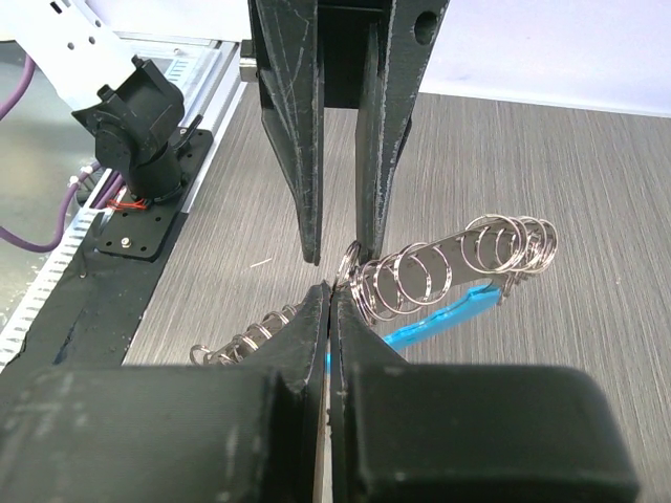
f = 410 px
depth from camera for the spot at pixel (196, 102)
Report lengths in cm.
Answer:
about 57.4 centimeters
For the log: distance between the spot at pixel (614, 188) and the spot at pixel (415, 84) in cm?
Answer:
about 47.4 centimeters
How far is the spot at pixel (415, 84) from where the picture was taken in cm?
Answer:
about 13.4 centimeters
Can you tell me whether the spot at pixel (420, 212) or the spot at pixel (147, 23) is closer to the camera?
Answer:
the spot at pixel (420, 212)
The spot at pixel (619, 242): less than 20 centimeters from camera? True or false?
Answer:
false
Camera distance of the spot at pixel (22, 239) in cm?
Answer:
about 45.0 centimeters
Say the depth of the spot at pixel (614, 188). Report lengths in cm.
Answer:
about 49.2 centimeters
